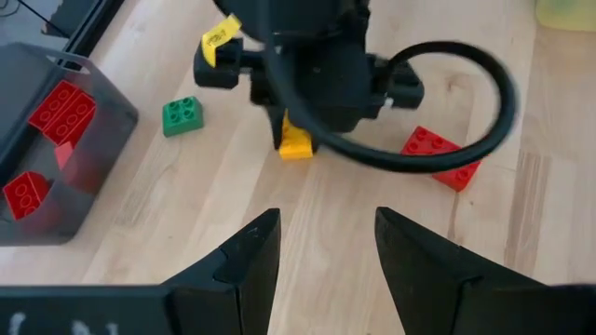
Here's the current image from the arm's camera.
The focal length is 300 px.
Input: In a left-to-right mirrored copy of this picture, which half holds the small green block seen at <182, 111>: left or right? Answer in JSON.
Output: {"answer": "right"}
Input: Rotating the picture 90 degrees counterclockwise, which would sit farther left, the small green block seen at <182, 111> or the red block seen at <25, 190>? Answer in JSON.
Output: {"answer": "the small green block"}
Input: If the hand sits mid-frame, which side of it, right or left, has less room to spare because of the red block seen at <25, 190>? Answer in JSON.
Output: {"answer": "left"}
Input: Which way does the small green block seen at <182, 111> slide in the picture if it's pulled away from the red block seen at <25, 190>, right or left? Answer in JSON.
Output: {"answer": "right"}
